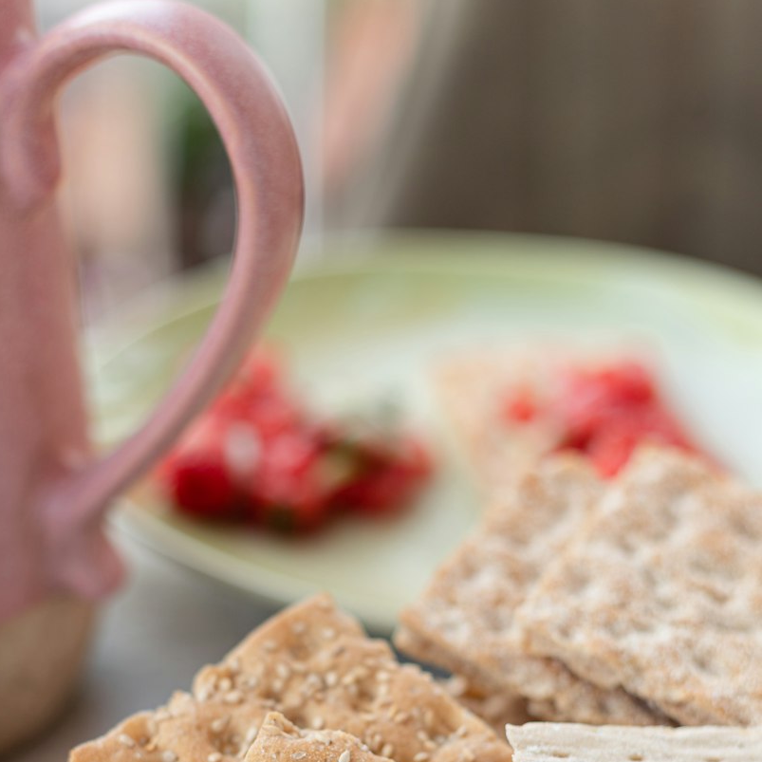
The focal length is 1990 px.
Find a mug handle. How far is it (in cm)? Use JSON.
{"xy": [256, 201], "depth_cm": 31.1}
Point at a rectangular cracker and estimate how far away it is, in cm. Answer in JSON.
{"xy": [232, 708], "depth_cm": 30.4}
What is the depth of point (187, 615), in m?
0.41
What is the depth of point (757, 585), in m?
0.33
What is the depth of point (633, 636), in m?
0.31
